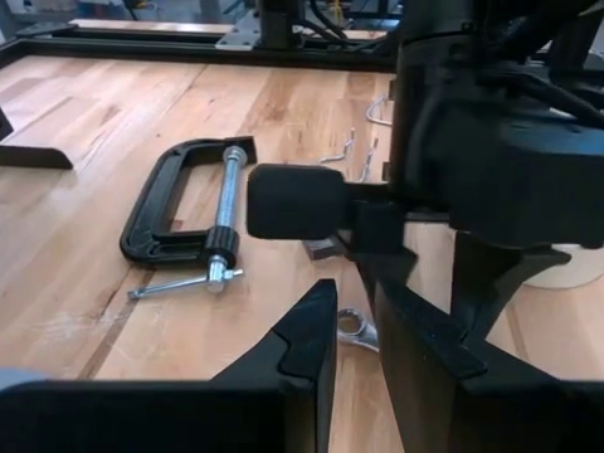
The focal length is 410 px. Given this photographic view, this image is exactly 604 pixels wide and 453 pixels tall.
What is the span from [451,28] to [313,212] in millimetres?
88

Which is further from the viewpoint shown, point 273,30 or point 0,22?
point 0,22

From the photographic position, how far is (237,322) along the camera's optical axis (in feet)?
0.786

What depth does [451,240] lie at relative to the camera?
0.941 feet

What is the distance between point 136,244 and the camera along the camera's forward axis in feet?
0.902

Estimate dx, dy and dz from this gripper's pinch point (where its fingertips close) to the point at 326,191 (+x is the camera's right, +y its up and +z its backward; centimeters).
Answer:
(-0.6, 3.4, -5.1)

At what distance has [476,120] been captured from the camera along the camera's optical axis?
13.3 cm

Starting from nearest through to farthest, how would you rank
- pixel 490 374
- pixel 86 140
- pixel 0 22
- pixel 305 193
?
1. pixel 490 374
2. pixel 305 193
3. pixel 86 140
4. pixel 0 22

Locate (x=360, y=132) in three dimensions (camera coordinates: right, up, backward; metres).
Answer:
(0.059, 0.095, -0.410)

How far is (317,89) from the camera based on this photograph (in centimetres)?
49.4

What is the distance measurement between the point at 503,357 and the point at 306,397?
0.034 m

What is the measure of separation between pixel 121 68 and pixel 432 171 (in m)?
0.525

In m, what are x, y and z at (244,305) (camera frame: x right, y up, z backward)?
(-0.034, -0.048, -0.249)

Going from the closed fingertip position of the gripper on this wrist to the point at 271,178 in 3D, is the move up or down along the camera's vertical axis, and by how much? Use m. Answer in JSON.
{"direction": "up", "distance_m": 0.039}

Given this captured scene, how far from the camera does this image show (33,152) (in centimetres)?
36.4

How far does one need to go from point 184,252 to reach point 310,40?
40.3 centimetres

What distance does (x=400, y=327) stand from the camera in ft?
0.266

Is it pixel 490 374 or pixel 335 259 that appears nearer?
pixel 490 374

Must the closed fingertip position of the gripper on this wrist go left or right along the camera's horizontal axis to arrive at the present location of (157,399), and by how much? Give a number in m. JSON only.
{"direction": "left", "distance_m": 0.028}

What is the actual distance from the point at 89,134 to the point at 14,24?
2506 millimetres

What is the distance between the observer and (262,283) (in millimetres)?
261

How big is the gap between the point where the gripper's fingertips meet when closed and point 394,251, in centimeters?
7.0

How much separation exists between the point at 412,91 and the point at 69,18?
9.006 ft

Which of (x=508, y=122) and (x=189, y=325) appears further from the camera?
(x=189, y=325)

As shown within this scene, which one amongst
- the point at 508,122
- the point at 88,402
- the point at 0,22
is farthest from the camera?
the point at 0,22

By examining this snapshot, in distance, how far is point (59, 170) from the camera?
1.204 feet

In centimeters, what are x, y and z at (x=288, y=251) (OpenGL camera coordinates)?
(-0.9, -1.7, -28.4)
